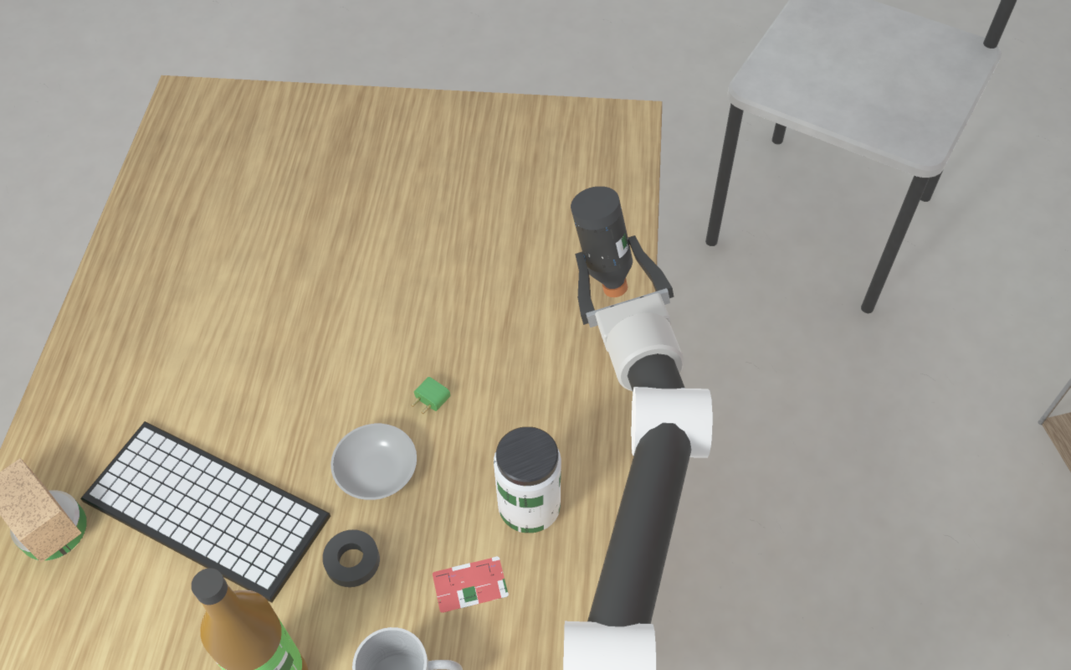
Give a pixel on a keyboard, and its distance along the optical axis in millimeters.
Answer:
(207, 510), 1346 millimeters

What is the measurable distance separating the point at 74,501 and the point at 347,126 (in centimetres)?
75.4

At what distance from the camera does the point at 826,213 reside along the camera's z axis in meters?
2.489

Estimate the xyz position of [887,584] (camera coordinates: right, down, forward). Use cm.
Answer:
(65.8, 46.7, 196.6)

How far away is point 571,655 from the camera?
0.844 metres

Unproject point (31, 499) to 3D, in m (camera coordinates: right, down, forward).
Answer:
(-0.607, 0.198, 1.265)

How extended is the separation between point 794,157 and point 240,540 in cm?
176.7

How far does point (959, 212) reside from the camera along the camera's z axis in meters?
2.484

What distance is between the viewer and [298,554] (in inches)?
51.69

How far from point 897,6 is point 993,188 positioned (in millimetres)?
690

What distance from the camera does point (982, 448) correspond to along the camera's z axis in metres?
2.126

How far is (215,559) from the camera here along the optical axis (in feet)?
4.290

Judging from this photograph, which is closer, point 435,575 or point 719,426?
point 435,575

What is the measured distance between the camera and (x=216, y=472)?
4.517 ft

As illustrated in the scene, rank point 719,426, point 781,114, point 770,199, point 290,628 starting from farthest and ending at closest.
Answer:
point 770,199
point 719,426
point 781,114
point 290,628

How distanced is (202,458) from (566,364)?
0.507 meters

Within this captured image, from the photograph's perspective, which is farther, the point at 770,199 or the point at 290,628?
the point at 770,199

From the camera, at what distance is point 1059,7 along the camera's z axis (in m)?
2.903
